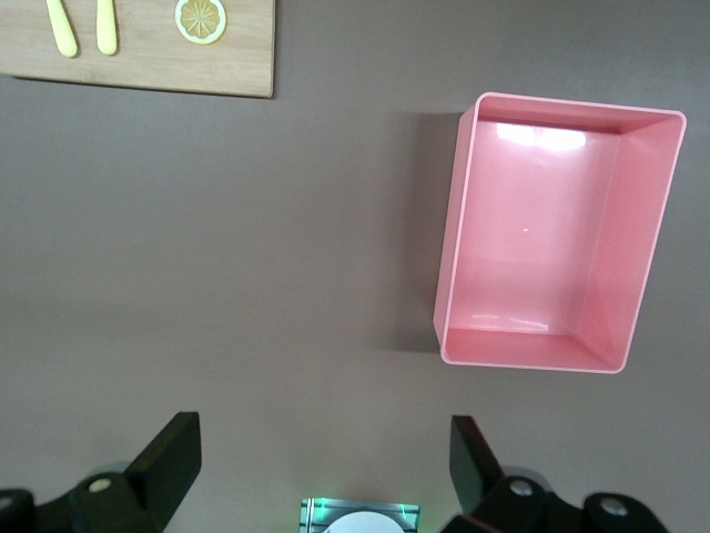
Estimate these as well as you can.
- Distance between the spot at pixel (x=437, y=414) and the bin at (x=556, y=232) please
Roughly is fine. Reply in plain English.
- The bin at (x=556, y=232) lies at a distance from the spot at pixel (x=437, y=414) of about 33 centimeters.
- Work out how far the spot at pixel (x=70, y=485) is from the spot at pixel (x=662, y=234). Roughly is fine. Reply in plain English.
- The segment joining the spot at pixel (x=70, y=485) and the spot at pixel (x=662, y=234) has a length of 99 centimeters.
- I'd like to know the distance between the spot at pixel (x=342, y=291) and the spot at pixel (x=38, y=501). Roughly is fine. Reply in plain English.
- The Euclidean distance from the spot at pixel (x=342, y=291) to the spot at pixel (x=38, y=501) measures 61 centimeters.
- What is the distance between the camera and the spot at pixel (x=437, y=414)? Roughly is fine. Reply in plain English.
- The spot at pixel (x=437, y=414) appears at a camera distance of 67 centimeters.
